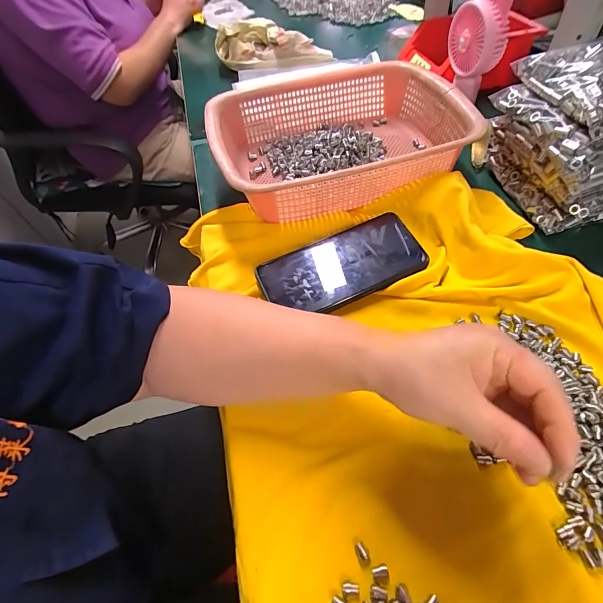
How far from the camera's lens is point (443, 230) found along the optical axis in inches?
13.80

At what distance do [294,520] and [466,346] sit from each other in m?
0.166

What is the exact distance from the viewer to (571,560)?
0.681 ft

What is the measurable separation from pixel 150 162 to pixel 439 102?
32.44 inches

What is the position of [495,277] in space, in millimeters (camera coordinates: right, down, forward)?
(187, -23, 319)

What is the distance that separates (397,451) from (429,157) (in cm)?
29.0

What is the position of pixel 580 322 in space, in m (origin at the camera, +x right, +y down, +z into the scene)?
(0.252, 0.019, 0.295)

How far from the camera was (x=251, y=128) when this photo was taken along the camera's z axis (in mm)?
491

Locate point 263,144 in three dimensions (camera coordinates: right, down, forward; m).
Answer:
(-0.051, -0.220, 0.494)

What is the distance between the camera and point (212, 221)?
16.34 inches

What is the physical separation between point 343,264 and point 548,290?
0.637 ft

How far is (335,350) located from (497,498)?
0.518ft

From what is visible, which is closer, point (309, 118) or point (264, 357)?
point (264, 357)

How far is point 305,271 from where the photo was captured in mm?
346

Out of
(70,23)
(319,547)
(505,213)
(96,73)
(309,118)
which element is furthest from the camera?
(96,73)

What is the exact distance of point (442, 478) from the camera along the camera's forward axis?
24.4 centimetres

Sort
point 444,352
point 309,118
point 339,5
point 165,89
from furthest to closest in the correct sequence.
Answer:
point 165,89
point 339,5
point 309,118
point 444,352

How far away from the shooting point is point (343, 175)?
1.123 feet

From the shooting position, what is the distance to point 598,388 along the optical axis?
263mm

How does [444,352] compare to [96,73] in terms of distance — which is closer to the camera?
[444,352]

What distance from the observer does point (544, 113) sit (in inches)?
12.71

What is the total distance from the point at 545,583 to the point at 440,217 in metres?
0.296

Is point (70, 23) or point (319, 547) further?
point (70, 23)
